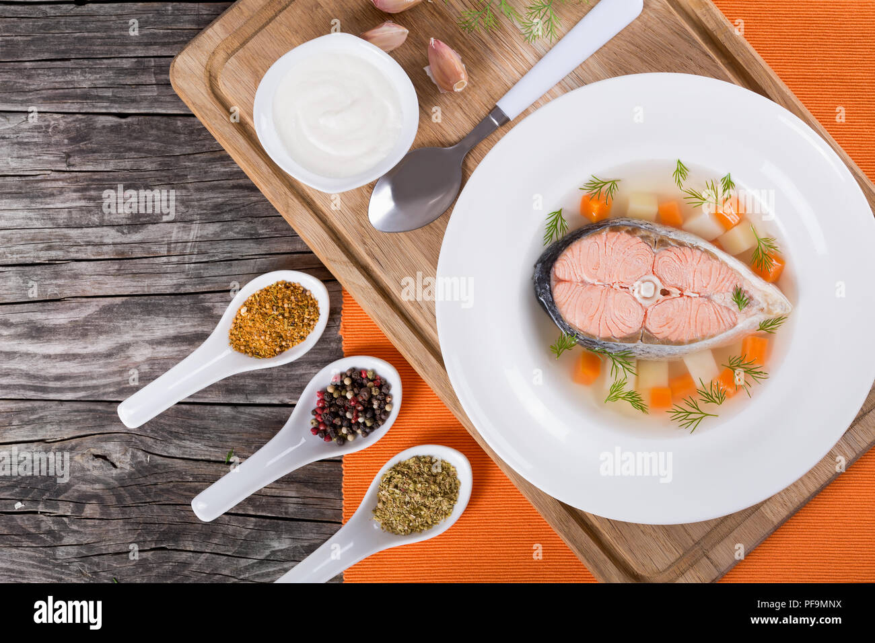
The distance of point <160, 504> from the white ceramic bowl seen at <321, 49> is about 13 inches.
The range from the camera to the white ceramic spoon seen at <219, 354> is 19 inches.
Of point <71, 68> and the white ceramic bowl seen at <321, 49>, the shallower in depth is the white ceramic bowl seen at <321, 49>.
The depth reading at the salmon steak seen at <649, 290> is 16 inches.
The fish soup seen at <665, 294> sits 16 inches from the camera.
